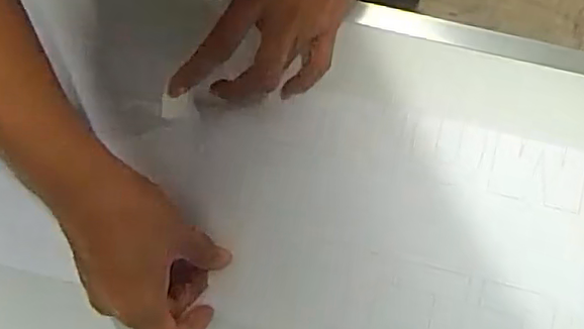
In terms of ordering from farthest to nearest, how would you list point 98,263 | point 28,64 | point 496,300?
point 496,300, point 98,263, point 28,64

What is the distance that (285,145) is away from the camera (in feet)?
1.597

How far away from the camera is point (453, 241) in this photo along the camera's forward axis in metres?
0.471

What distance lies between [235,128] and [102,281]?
162 mm

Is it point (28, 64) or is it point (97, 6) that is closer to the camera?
point (28, 64)

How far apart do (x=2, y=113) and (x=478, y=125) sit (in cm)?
33.6

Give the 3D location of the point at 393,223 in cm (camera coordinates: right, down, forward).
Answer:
(8.0, 4.6, 47.9)

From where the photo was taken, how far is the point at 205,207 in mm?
471

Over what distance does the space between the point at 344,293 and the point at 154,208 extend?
0.557ft

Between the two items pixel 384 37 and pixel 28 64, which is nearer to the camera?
pixel 28 64

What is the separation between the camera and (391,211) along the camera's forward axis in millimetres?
481

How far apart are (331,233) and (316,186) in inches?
1.56

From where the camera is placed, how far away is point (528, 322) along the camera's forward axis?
45.4cm

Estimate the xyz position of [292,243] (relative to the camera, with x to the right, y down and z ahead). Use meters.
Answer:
(0.000, 0.063, 0.482)

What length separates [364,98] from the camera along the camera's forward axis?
1.590 ft

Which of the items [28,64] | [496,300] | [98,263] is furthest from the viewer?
[496,300]

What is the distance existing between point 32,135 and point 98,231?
0.070m

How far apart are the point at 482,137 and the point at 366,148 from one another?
0.296 ft

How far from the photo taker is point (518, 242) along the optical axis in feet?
1.521

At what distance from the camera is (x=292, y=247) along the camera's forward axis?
1.579 ft

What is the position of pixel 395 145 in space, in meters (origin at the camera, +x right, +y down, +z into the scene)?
(0.082, -0.015, 0.484)

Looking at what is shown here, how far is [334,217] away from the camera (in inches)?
19.06
